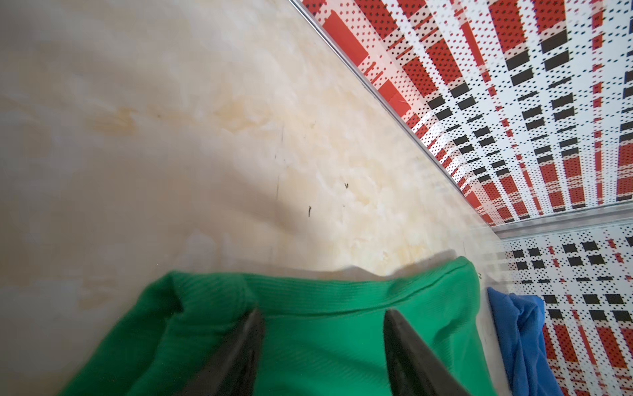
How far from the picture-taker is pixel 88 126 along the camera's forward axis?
0.081m

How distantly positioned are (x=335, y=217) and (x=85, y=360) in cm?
12.7

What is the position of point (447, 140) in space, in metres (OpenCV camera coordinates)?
(0.250, -0.103, 0.422)

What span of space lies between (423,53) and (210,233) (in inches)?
13.10

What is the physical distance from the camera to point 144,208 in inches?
3.36

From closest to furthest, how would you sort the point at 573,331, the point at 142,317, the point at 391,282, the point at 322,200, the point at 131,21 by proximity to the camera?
the point at 142,317 → the point at 131,21 → the point at 322,200 → the point at 391,282 → the point at 573,331

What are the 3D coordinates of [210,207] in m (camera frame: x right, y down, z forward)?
(-0.048, 0.004, 0.102)

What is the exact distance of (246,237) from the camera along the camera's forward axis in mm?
110

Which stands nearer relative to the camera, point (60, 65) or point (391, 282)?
point (60, 65)

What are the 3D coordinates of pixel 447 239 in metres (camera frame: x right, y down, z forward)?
(0.184, 0.054, 0.311)

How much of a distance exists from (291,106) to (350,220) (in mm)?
88

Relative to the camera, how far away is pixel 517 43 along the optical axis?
0.268 metres

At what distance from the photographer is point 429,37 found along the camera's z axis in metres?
0.276

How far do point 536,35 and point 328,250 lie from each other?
0.348 meters

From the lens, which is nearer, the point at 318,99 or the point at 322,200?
the point at 322,200

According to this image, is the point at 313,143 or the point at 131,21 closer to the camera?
the point at 131,21

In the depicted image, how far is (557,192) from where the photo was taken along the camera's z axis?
505 millimetres

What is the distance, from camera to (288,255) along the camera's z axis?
12.3 centimetres

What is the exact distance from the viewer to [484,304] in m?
0.349

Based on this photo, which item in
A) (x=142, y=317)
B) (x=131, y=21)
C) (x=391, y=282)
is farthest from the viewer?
(x=391, y=282)

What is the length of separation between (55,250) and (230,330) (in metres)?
0.060

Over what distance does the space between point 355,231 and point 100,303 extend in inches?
5.50

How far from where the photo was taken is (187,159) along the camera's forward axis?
0.101m
